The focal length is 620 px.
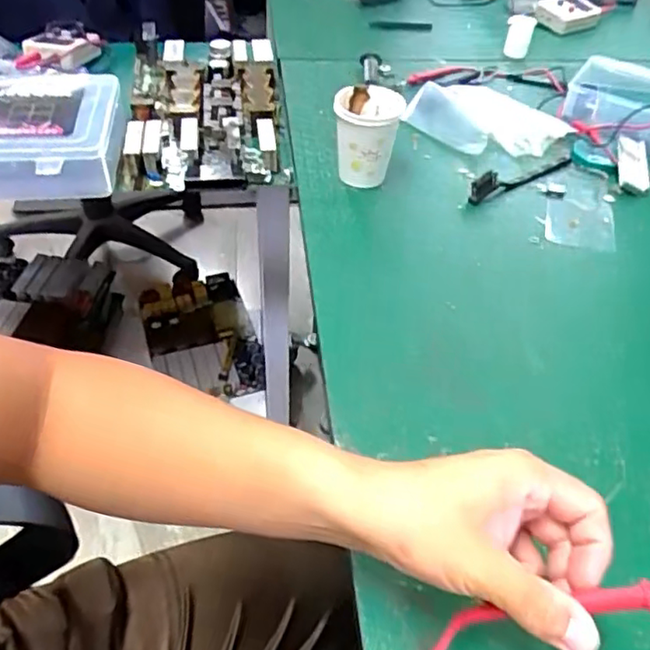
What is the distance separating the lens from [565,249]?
0.65 metres

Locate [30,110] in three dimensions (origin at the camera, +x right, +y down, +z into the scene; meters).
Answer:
(-0.319, -0.232, 0.668)

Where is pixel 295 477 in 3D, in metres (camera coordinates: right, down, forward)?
(-0.016, 0.081, 0.327)

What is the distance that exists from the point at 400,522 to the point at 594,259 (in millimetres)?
449

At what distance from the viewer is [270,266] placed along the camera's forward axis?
94.5 cm

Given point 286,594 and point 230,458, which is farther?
point 286,594

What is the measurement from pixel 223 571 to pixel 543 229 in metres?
0.48

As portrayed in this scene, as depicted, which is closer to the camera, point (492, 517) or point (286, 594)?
point (492, 517)

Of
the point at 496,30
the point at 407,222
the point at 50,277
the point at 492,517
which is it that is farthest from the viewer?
the point at 50,277

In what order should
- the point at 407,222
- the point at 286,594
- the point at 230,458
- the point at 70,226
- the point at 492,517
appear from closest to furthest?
the point at 492,517 → the point at 230,458 → the point at 286,594 → the point at 407,222 → the point at 70,226

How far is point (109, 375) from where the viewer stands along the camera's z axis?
387 millimetres

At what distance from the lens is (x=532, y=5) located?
1.09 meters

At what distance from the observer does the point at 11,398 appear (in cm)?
35.5

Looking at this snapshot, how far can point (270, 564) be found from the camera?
591 millimetres

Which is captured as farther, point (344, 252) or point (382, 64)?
point (382, 64)

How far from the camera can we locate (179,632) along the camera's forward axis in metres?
0.53

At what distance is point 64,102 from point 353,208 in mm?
342

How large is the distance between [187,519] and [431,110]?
2.079 feet

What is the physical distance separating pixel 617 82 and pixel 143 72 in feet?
2.12

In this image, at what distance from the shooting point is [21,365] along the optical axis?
1.201 feet

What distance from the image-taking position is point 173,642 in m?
0.53

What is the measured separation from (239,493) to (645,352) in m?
0.38

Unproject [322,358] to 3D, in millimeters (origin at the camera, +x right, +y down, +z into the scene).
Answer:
(-2, 28, 523)
